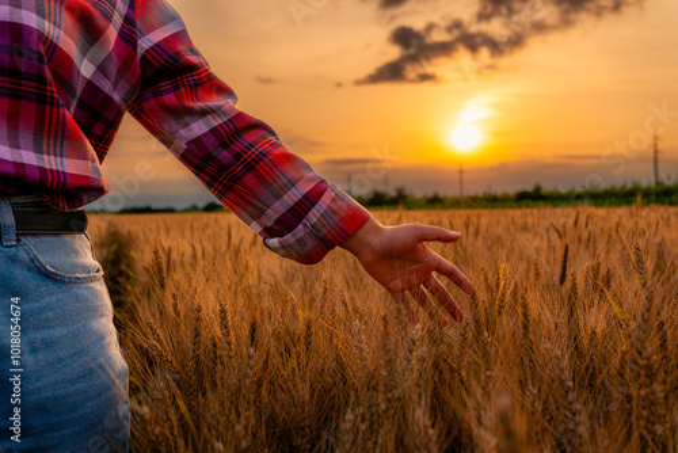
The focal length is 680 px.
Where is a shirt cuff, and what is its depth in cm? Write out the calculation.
Pixel: (322, 228)
Edge pixels: (281, 255), (358, 204)
Span in the image = sqrt((358 - 281)^2 + (255 - 204)^2) = 92 px
Physical span ≈ 11.5 cm
Distance from the camera = focal length * physical span / span in the image = 680 * 11.5 / 92 = 85.0 cm
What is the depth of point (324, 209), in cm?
84.1
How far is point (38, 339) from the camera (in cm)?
65.2
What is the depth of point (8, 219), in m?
0.671
